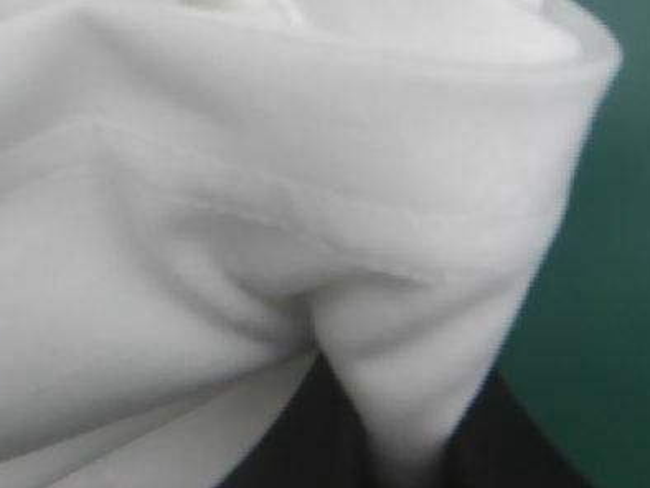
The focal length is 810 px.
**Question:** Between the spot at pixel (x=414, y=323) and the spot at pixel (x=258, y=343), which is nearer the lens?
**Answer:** spot at pixel (x=414, y=323)

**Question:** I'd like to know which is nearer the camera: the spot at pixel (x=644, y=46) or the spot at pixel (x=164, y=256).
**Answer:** spot at pixel (x=164, y=256)

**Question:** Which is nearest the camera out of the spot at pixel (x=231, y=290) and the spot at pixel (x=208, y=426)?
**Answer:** spot at pixel (x=231, y=290)

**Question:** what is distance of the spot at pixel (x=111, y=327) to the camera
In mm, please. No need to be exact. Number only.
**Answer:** 115

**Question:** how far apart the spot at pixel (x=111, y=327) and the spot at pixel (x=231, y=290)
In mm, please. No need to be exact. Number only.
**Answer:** 18

